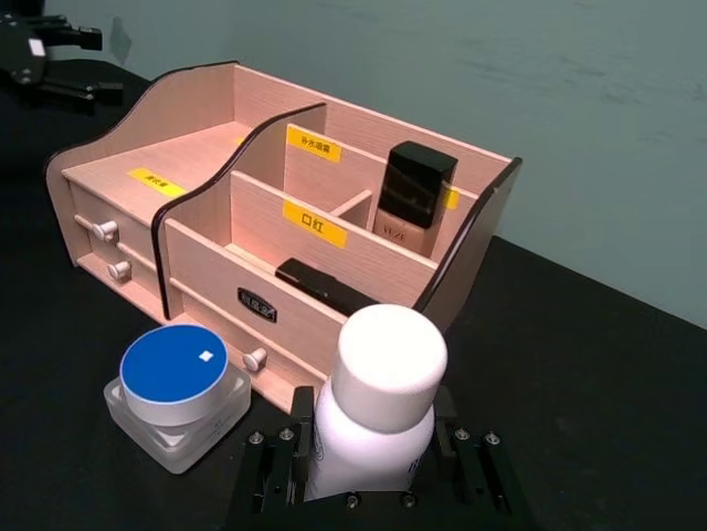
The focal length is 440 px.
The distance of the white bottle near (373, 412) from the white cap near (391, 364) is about 1.5 centimetres.
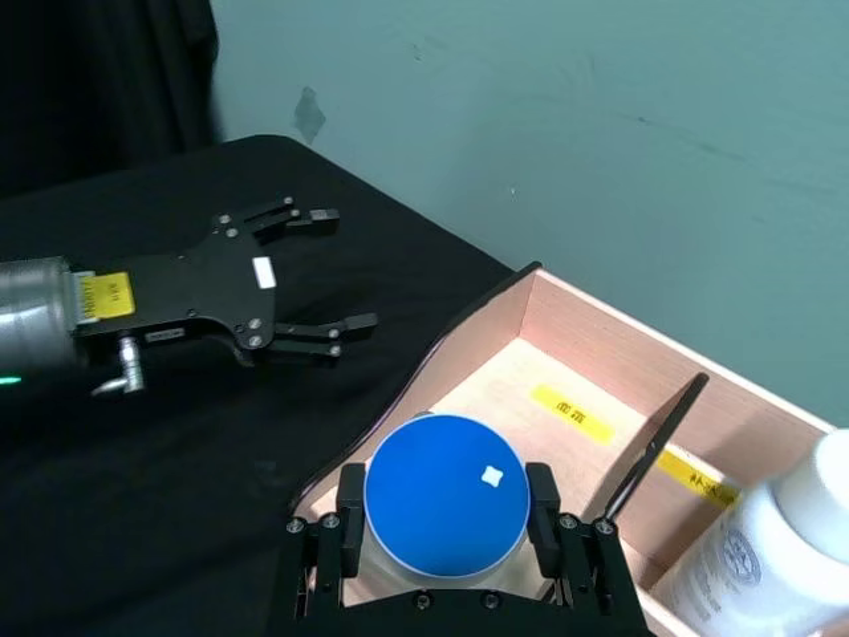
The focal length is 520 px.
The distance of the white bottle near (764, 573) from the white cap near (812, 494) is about 3.6 centimetres.
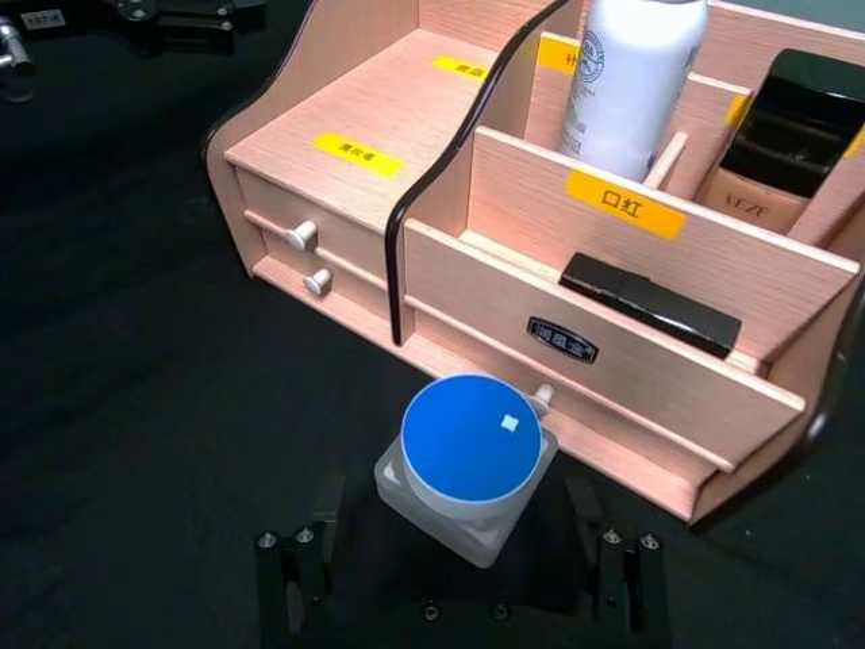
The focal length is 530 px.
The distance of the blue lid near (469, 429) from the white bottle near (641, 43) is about 15.4 centimetres.
